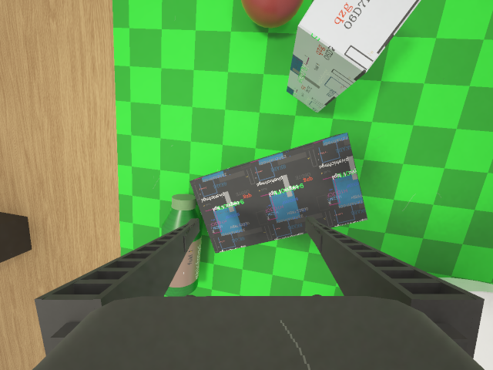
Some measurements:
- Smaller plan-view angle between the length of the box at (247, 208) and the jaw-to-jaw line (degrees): 16 deg
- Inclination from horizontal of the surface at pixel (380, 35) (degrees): 0 deg
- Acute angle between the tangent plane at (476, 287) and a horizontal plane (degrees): 84 deg
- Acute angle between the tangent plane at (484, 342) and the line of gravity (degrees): 58 deg
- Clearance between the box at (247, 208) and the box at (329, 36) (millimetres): 31 mm
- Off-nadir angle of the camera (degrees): 14 deg
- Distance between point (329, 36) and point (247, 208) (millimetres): 172 mm
